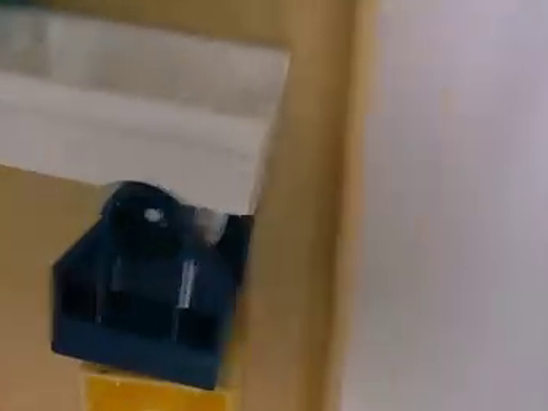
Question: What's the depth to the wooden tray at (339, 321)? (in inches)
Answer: 5.4

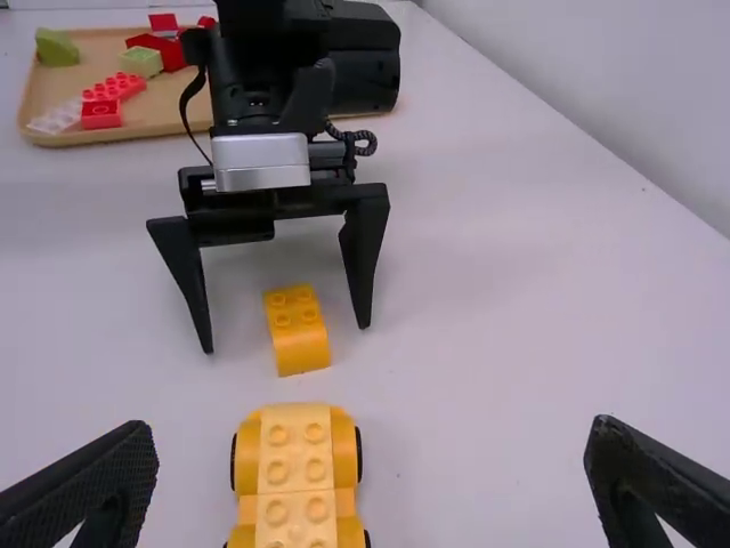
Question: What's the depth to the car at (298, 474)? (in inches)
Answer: 7.5

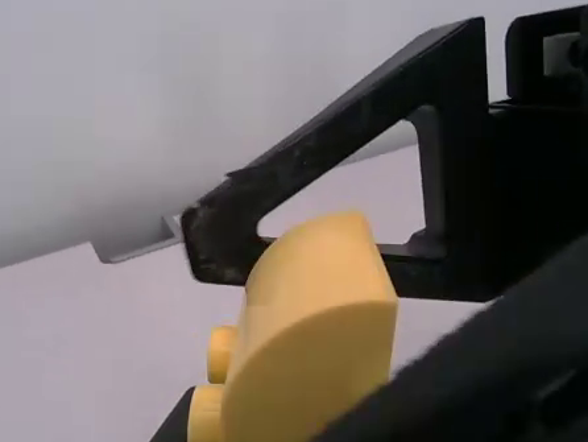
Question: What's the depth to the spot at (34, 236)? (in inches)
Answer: 15.0

